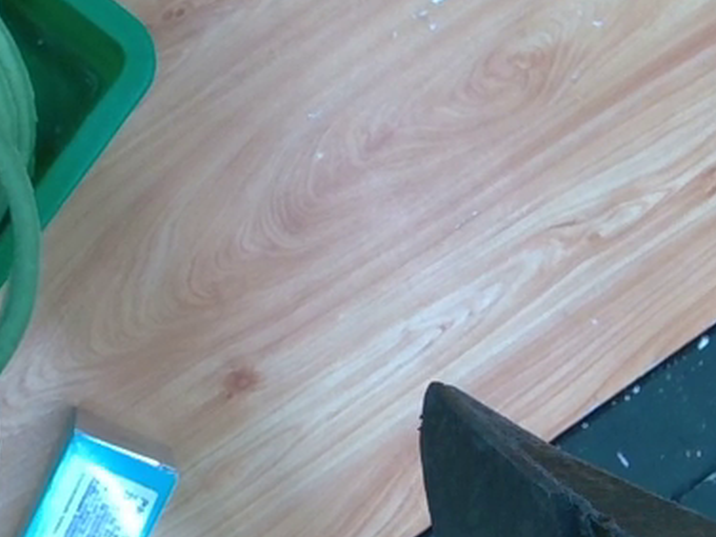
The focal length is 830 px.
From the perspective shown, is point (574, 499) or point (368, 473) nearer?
point (574, 499)

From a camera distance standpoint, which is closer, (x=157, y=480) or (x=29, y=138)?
(x=29, y=138)

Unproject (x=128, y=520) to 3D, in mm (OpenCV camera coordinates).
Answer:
(-95, 105, 326)

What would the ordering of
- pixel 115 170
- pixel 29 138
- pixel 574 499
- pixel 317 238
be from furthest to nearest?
pixel 317 238 → pixel 115 170 → pixel 29 138 → pixel 574 499

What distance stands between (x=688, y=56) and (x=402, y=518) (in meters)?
0.264

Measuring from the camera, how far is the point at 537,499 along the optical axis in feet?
0.329

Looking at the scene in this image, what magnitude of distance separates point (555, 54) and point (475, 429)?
322 millimetres

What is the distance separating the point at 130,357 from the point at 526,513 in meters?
0.286

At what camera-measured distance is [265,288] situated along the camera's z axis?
0.378 meters

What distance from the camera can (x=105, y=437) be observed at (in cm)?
32.5

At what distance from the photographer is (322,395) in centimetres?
39.0

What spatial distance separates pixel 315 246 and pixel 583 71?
15.4 cm

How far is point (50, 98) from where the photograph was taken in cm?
33.9

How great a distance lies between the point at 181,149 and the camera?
1.187ft

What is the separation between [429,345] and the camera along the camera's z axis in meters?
0.405

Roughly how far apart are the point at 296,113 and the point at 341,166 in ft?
0.105

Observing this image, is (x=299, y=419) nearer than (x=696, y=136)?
Yes

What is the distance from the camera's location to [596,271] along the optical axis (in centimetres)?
42.8

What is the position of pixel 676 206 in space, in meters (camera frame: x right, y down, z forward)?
(0.153, -0.030, 0.439)

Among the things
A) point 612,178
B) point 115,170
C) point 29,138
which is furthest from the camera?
point 612,178

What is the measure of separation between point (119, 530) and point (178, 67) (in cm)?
20.1

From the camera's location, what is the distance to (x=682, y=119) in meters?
0.435

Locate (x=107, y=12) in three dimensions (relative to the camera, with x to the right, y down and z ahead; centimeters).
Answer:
(-9.0, -9.2, 28.9)
